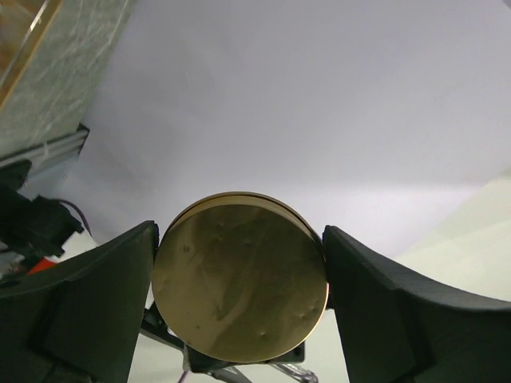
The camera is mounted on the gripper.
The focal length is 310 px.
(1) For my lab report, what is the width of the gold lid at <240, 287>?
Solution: 76 millimetres.
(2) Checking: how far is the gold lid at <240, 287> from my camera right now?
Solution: 137 millimetres.
